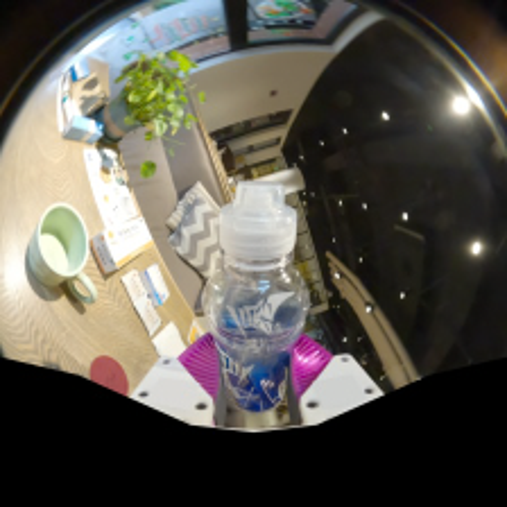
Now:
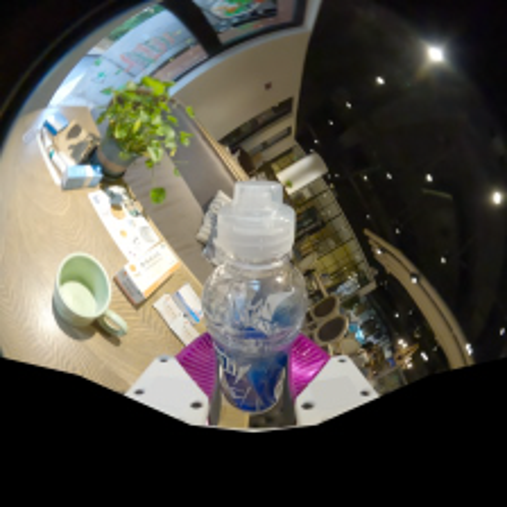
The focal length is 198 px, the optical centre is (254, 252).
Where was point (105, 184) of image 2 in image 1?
[101, 144]
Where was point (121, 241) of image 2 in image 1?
[102, 205]
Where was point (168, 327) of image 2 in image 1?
[132, 304]
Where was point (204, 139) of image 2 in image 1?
[198, 127]
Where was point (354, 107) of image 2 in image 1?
[350, 134]
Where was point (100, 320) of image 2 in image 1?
[69, 282]
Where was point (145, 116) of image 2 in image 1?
[161, 89]
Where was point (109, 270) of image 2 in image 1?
[86, 232]
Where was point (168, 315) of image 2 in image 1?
[133, 292]
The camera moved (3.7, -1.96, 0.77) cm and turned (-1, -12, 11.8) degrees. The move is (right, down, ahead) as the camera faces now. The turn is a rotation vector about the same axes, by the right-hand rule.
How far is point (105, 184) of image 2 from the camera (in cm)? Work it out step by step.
Match in image 1: (101, 144)
Lens distortion: too large to triangulate
Depth ≈ 39.3 cm
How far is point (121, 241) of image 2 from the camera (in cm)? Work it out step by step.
Match in image 1: (102, 205)
Lens distortion: too large to triangulate
Depth ≈ 38.8 cm
